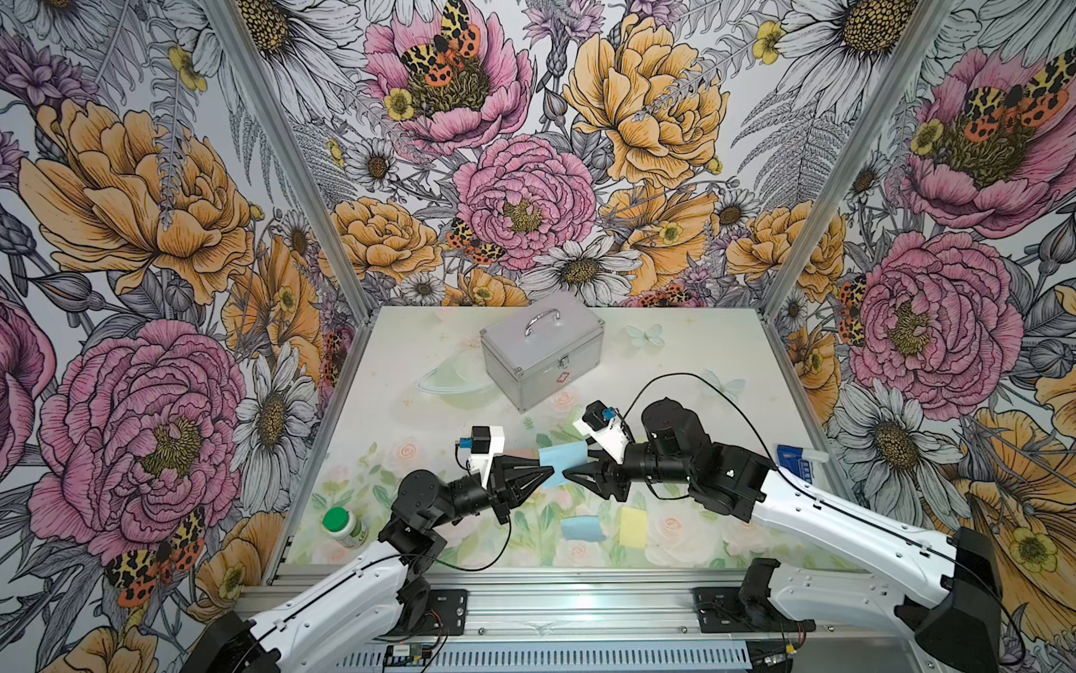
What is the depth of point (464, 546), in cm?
83.2
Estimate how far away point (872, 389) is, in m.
0.887
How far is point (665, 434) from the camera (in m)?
0.542
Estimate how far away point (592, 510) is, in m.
0.874
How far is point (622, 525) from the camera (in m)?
0.854
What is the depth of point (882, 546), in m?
0.440
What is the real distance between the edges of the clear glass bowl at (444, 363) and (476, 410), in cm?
16.4
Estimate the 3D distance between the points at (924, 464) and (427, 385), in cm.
104.4
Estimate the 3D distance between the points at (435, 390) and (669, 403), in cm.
67.0
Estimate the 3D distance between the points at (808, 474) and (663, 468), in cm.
48.8
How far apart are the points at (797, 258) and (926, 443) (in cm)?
54.3
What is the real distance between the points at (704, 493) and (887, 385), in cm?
58.1
